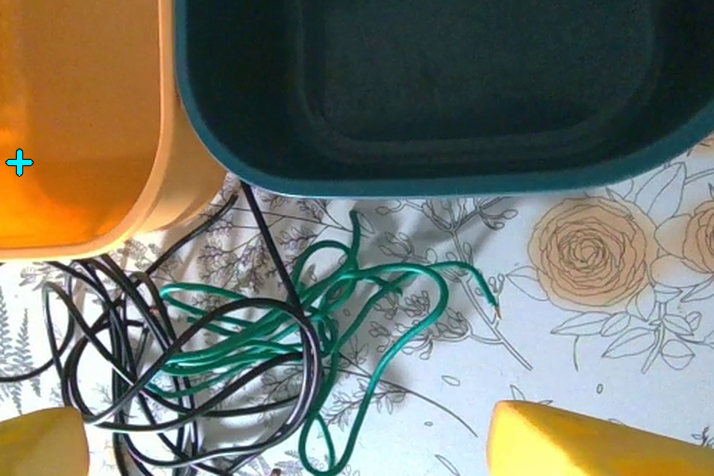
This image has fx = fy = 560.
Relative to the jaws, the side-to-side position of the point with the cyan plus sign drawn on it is 5.6 in left.
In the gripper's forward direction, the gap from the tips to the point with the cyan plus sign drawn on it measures 8.7 in.
